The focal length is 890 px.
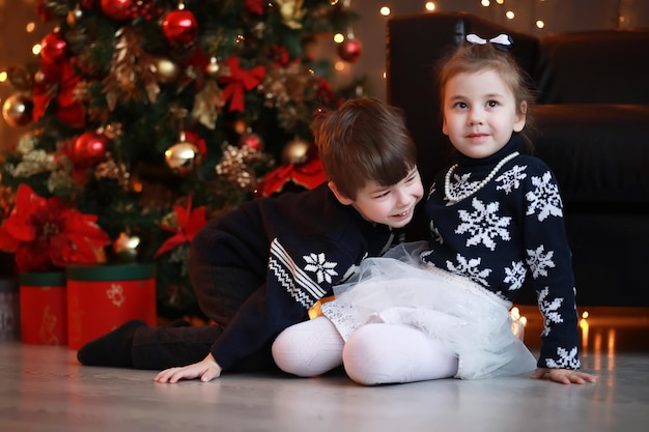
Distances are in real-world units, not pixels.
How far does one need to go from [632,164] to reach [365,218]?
19.2 inches

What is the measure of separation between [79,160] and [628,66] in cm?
132

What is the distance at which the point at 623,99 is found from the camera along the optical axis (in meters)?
2.12

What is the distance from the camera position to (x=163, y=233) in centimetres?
208

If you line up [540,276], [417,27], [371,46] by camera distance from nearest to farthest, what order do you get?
[540,276] → [417,27] → [371,46]

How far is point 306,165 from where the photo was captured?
203 cm

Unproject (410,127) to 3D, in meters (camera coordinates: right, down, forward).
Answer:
(0.16, -0.17, 1.69)

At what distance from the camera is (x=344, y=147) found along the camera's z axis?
1.37 m

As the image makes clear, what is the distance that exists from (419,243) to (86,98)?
37.9 inches

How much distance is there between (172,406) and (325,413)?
0.21 metres

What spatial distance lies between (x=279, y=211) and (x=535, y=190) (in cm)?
44

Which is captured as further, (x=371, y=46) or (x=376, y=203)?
(x=371, y=46)

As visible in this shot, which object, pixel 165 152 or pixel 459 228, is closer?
pixel 459 228

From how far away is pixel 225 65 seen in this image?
2027 millimetres

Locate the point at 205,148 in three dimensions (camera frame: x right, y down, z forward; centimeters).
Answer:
(-28, -16, 209)

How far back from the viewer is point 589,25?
8.59 feet

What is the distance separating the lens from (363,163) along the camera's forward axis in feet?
4.43

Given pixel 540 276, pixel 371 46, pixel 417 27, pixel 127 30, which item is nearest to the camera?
pixel 540 276

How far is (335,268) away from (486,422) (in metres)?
0.41

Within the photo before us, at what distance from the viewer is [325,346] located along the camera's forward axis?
1415 mm

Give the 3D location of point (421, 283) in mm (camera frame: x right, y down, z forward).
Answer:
(153, 106, 1399)

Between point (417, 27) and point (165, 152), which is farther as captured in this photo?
point (165, 152)

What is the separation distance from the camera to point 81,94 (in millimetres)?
2070
